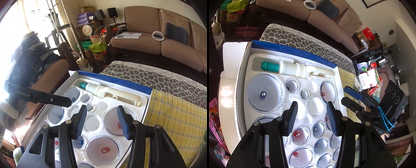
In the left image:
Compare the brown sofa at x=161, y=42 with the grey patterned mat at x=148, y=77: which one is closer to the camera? the grey patterned mat
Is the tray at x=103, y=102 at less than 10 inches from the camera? yes
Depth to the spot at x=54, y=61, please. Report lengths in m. approx. 0.697 meters
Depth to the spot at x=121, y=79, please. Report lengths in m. approx. 0.210 meters
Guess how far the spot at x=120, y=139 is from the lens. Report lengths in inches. approx. 5.1 inches
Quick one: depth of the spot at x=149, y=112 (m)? approx. 0.220 meters
